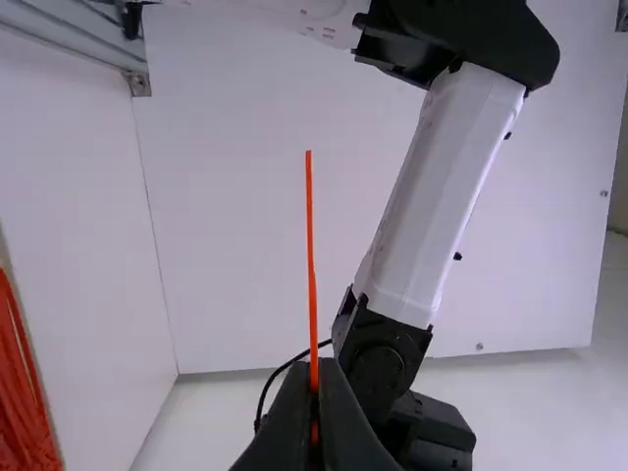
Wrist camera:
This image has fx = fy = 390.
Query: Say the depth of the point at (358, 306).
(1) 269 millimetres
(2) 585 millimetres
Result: (1) 269 millimetres
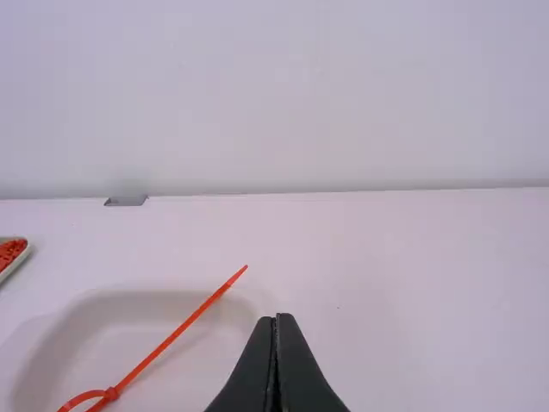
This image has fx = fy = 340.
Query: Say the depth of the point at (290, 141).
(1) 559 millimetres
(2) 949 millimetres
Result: (1) 559 millimetres
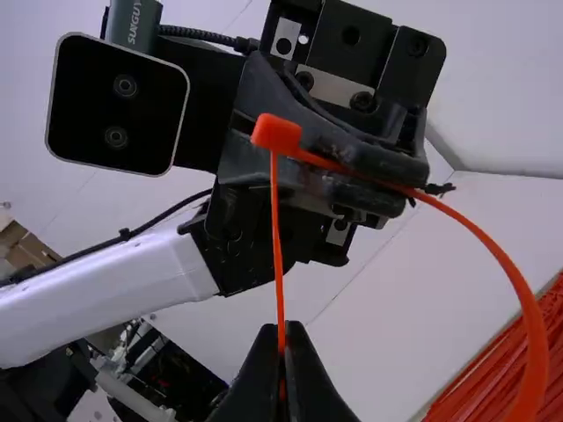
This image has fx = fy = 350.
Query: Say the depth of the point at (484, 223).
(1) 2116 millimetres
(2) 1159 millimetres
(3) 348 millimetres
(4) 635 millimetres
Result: (4) 635 millimetres
